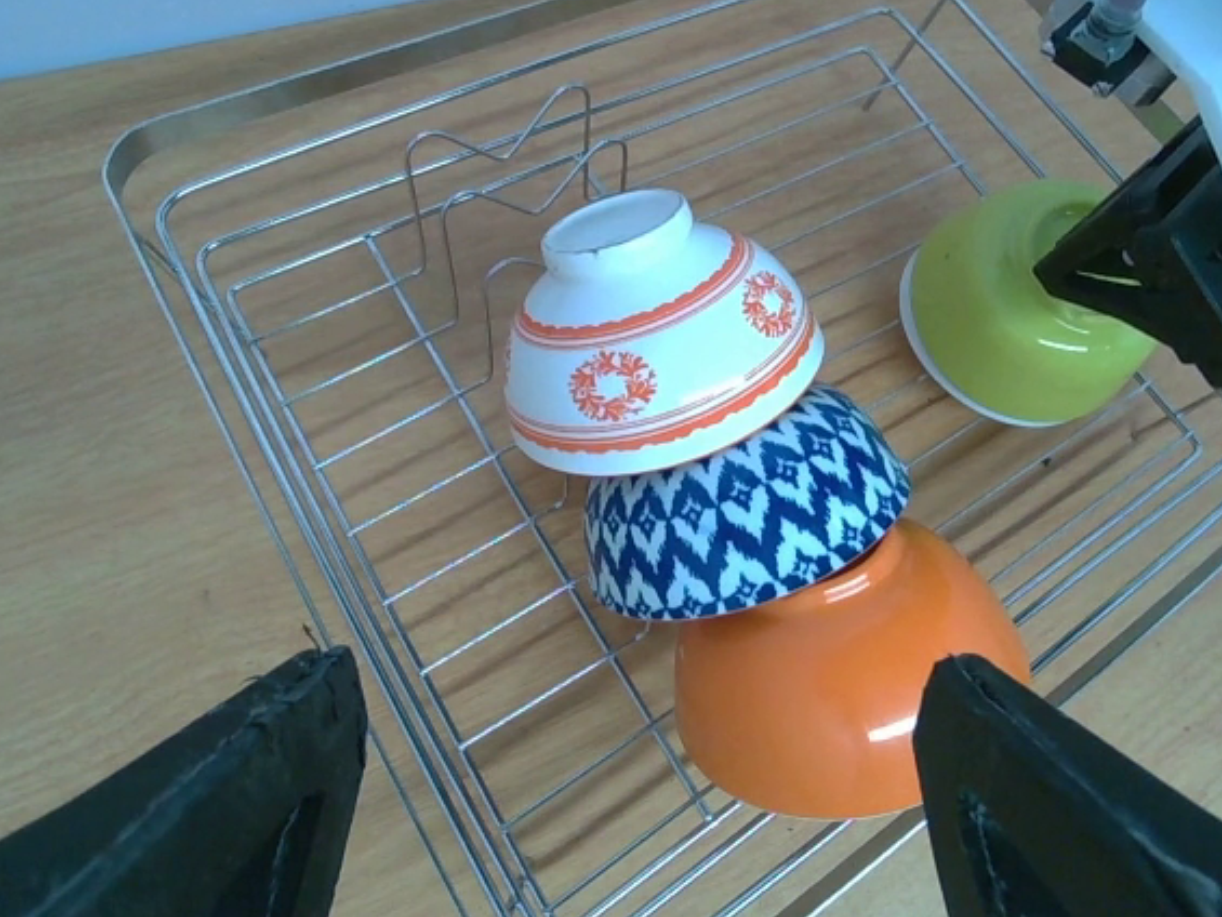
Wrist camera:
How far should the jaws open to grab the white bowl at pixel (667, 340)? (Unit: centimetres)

9.7

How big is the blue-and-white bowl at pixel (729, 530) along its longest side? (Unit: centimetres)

10.4

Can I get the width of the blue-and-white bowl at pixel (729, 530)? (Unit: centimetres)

4.4

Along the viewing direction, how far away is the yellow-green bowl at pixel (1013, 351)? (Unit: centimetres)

34.7

